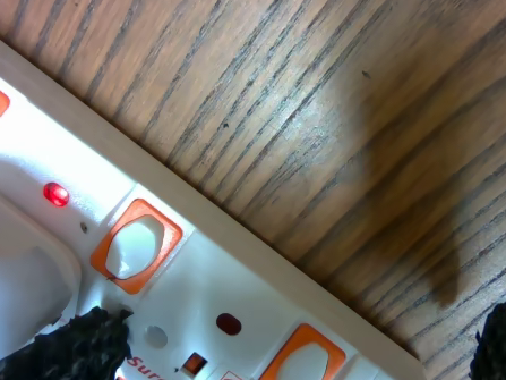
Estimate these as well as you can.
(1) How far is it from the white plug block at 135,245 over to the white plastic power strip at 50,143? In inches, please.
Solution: That's roughly 1.3 inches.
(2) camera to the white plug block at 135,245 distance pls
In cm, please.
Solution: Maybe 9.5 centimetres.
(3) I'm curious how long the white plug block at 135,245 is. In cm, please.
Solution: About 1.8 centimetres.
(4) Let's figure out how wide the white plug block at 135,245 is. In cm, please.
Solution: Somewhere near 1.1 centimetres.
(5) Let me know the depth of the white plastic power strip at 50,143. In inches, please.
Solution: The depth is 3.7 inches.
